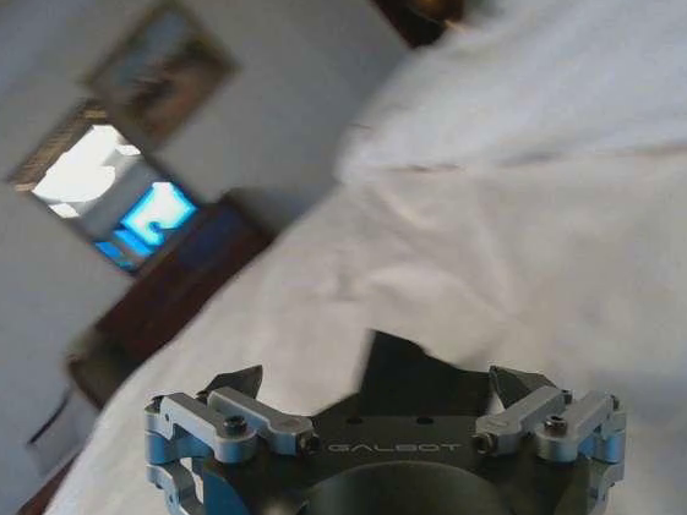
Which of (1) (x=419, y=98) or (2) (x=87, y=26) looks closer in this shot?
(1) (x=419, y=98)

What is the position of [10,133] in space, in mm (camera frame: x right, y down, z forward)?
(-2111, -785, 3086)

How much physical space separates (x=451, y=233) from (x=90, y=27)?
3.380 metres

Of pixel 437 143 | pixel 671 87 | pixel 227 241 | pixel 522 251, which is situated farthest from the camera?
pixel 227 241

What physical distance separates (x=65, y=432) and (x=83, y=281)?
3.595 ft

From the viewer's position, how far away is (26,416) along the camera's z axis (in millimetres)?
3419

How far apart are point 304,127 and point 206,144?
0.671 meters

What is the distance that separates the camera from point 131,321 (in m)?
2.919

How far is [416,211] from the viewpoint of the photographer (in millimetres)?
637

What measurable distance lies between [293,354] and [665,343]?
39.8 cm

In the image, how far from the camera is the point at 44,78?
305.7 centimetres

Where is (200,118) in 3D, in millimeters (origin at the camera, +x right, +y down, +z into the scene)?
(-952, -930, 3230)

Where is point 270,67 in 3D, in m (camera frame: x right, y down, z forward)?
(-0.488, -1.268, 3.232)

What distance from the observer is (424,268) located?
0.465 meters

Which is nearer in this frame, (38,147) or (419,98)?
(419,98)

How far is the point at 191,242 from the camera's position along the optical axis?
288.2 cm

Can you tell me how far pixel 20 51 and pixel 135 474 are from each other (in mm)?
3308

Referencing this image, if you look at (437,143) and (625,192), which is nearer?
(625,192)

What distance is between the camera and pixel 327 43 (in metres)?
3.253

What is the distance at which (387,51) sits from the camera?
10.870ft

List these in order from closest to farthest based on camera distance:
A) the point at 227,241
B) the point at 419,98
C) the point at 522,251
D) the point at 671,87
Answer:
the point at 671,87, the point at 522,251, the point at 419,98, the point at 227,241

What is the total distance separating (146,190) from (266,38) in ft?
4.216

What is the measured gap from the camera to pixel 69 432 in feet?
11.171
